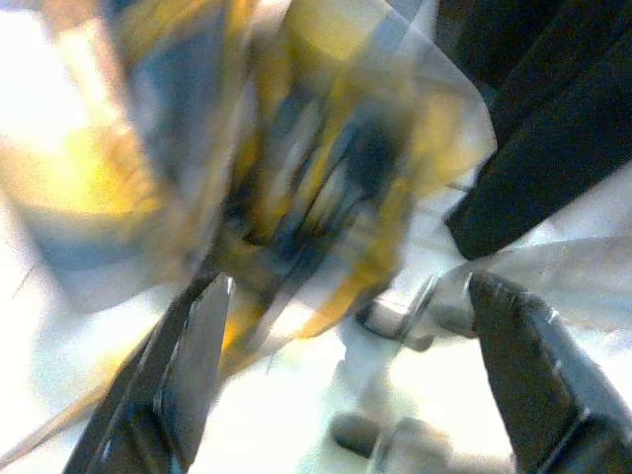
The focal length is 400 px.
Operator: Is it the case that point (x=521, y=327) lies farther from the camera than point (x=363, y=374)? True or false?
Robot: false
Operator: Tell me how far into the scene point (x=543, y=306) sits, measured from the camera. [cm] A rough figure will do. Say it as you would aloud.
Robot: nine centimetres
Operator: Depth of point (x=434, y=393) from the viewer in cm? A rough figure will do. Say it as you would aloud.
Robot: eighty-three centimetres
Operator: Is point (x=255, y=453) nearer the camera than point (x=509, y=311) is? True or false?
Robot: false
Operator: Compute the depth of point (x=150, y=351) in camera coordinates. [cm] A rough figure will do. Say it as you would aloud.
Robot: seven centimetres
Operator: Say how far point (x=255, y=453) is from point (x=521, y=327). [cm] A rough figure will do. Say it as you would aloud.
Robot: seventy-nine centimetres
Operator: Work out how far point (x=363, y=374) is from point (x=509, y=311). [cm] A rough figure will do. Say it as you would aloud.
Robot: seventy-nine centimetres
